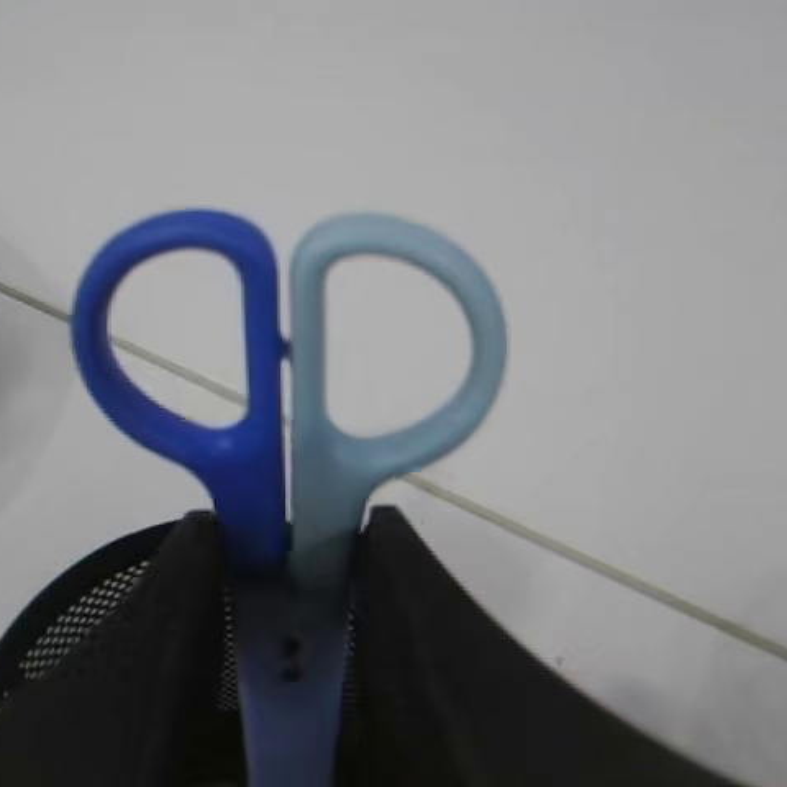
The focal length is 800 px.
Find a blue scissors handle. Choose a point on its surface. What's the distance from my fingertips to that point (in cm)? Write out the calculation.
Where the fingertips would meet: at (285, 530), depth ≈ 12.1 cm
Blue scissors handle: at (236, 459), depth ≈ 10.7 cm
Forward = object depth − fingertip depth = 10.7 − 12.1 = -1.4 cm
Right of the fingertips ≈ -0.6 cm
Down from the fingertips ≈ -1.2 cm
Total distance = √(forward² + right² + down²) = √((-1.4)² + (-0.6)² + (-1.2)²) = 1.9 cm
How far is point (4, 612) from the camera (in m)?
0.25
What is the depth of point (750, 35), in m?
0.54
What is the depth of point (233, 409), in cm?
30.9
